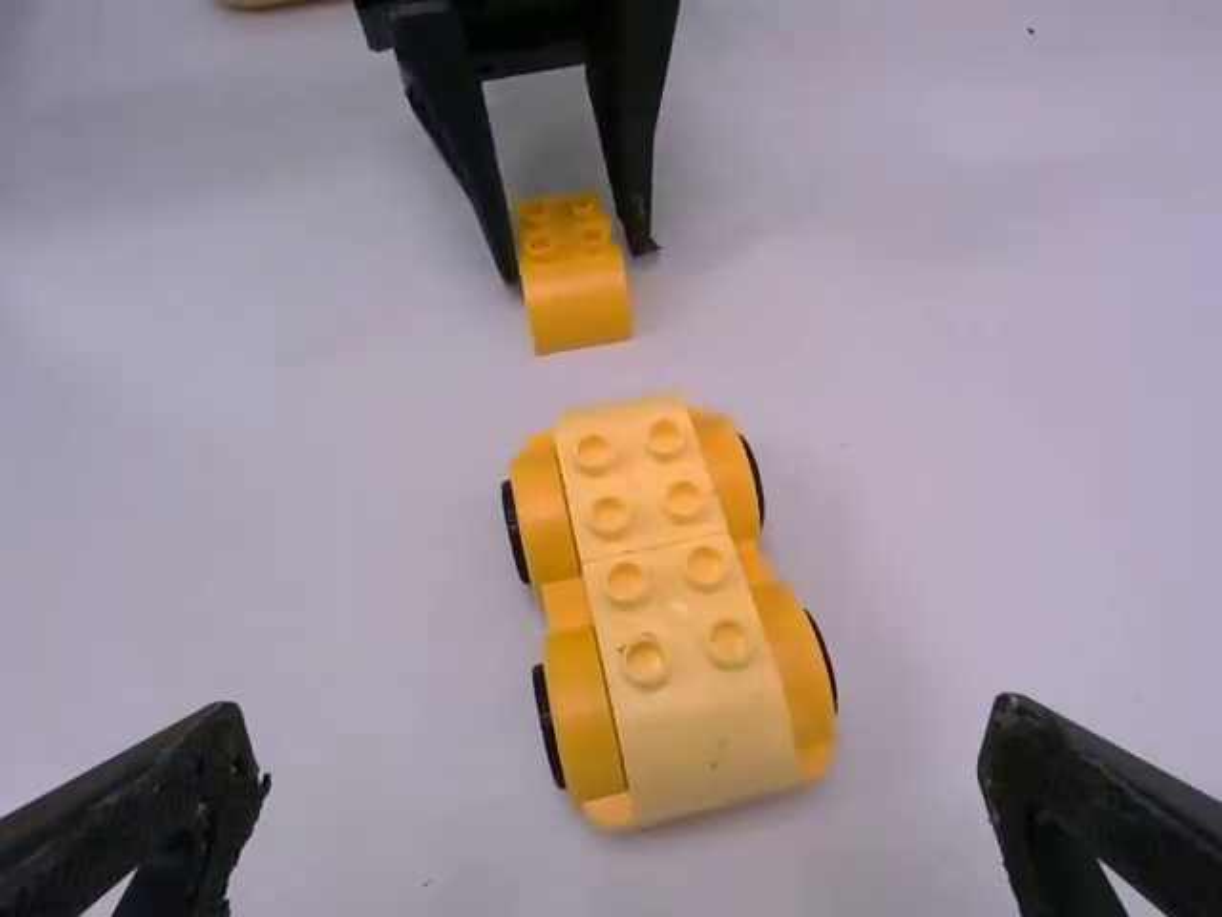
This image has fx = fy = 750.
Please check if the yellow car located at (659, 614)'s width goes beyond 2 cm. Yes.
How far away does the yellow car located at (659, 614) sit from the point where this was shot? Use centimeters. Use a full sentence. The yellow car located at (659, 614) sits 14.5 cm from the camera.
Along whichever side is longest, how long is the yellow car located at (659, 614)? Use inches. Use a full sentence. The length of the yellow car located at (659, 614) is about 3.5 in.
